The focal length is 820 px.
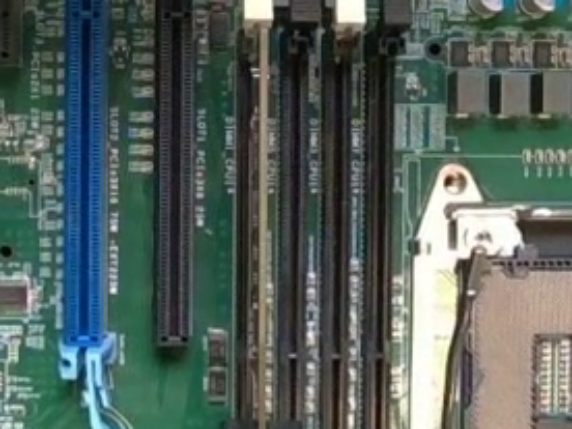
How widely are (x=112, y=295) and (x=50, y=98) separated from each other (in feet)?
0.16

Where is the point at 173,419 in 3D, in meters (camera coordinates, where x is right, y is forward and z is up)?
(-0.028, 0.200, -0.049)

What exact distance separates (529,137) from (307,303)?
68 mm

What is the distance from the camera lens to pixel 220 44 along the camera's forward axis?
19.2cm

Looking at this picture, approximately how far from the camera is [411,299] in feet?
0.67

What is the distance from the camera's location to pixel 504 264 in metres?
0.21

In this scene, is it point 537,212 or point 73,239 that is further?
point 537,212

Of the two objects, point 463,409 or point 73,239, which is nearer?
point 73,239

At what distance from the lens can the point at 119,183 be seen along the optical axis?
19.3 centimetres

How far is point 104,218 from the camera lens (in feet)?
0.63

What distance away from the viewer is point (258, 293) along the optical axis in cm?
19.5

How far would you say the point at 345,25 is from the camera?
17.9 centimetres

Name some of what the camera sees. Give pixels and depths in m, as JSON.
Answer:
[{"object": "motherboard", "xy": [38, 255], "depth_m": 0.192}]

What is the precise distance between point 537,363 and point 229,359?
0.07 m

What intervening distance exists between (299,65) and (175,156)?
1.44 inches

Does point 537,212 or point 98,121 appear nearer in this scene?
point 98,121

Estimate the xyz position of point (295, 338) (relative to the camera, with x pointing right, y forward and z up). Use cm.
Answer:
(0.2, 20.1, -2.9)

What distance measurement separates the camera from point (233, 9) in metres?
0.19
